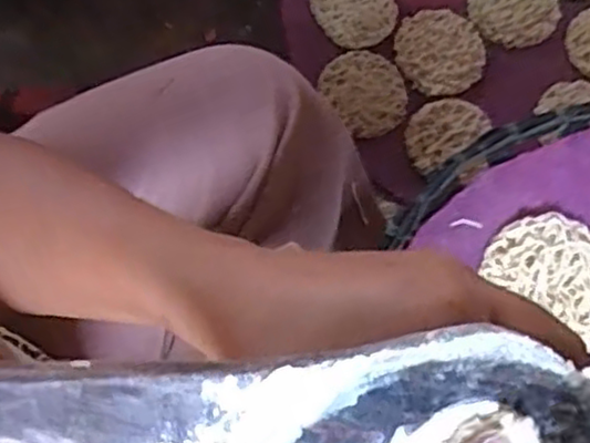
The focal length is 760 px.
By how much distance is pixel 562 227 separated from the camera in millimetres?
443

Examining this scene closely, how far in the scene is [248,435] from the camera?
19.4cm

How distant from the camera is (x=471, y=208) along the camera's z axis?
0.444 metres

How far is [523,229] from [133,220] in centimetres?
24.4

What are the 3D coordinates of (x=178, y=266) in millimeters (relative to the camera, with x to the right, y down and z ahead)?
(-41, 15, 260)

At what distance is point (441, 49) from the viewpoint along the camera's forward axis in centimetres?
68.0

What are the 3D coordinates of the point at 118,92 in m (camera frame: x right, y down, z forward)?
(-0.116, -0.085, 0.479)

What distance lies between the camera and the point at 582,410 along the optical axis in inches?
8.48

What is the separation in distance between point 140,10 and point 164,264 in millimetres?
489

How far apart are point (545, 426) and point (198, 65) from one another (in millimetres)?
325

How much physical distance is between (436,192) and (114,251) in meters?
0.223

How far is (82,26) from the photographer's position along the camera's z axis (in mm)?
685

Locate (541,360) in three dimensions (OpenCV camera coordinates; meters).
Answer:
(0.063, 0.035, 0.211)

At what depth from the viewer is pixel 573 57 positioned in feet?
2.270

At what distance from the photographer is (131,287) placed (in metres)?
0.263

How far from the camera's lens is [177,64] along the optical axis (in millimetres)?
482

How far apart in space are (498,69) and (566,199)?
0.268 m

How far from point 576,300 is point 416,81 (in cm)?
29.7
